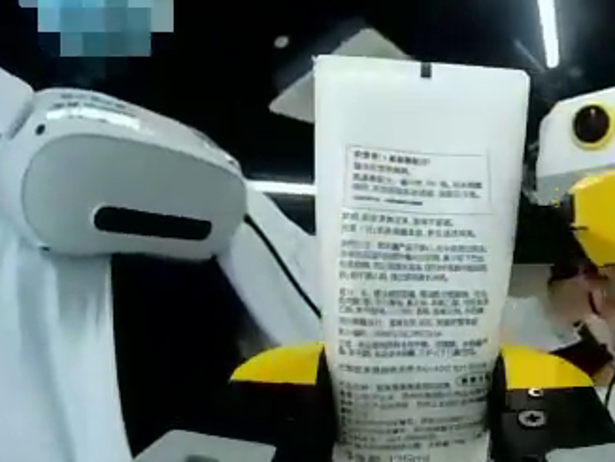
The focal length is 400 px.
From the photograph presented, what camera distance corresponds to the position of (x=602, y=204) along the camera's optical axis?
7.7 cm

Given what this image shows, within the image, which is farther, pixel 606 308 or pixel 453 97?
pixel 606 308

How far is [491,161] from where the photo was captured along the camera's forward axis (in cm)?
7.9

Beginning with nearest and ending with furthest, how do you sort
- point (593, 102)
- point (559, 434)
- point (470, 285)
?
point (559, 434) < point (470, 285) < point (593, 102)

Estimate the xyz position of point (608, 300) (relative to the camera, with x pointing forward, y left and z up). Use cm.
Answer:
(16.3, -15.0, -4.3)

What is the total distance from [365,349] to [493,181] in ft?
0.159

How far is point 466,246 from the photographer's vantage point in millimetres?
84

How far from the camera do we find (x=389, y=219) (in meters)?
0.084

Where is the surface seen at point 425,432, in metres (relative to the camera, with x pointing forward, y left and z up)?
(0.090, -0.026, -0.052)

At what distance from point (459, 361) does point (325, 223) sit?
0.046m

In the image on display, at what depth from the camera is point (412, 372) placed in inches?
3.52

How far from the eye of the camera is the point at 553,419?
67 mm

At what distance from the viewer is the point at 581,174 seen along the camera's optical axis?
0.554ft

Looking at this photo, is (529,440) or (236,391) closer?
(529,440)

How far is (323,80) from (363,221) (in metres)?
0.031

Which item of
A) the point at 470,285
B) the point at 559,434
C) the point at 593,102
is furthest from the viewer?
the point at 593,102

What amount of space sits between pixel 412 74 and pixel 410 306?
0.168ft

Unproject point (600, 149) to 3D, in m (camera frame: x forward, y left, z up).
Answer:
(0.159, -0.146, 0.037)

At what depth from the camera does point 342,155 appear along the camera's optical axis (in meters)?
0.082

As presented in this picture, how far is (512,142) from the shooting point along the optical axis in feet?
0.254

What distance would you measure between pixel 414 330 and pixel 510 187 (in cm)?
3.9

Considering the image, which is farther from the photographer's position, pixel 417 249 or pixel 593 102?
pixel 593 102

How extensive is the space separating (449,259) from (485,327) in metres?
0.021
